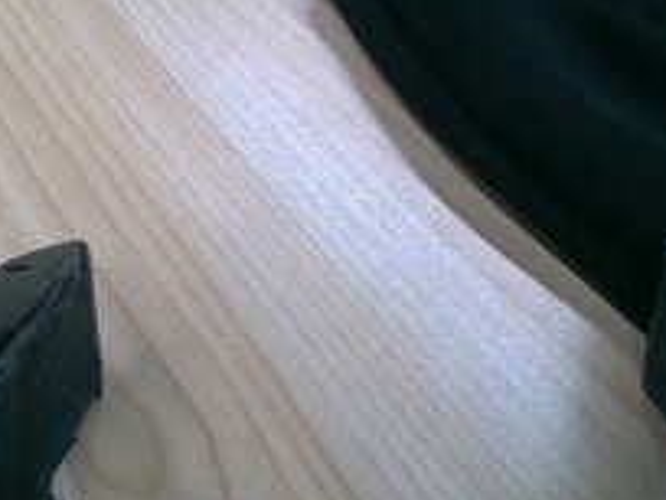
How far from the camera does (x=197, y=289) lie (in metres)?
0.108

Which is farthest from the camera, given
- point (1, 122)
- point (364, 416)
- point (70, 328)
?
point (1, 122)

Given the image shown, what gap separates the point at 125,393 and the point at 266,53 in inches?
2.61

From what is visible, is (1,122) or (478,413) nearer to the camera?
(478,413)

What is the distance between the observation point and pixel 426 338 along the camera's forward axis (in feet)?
0.348

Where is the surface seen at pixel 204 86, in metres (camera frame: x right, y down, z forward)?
(-0.023, -0.029, 0.127)

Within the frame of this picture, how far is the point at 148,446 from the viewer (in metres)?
0.097

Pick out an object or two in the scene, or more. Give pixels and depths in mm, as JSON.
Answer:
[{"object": "black glove", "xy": [628, 47], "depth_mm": 103}]

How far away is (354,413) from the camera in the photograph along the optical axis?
0.330ft

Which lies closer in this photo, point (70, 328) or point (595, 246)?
point (70, 328)

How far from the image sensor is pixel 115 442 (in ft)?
0.320

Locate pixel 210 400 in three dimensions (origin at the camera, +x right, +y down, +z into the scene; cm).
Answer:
(-1.7, 2.1, 10.1)

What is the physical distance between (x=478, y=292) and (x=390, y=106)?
3.8cm

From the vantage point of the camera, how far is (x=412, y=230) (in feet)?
0.375

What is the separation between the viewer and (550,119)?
0.104 metres

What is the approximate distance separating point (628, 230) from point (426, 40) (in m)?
0.050

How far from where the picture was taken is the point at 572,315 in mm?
108

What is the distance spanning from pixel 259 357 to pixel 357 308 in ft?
0.054
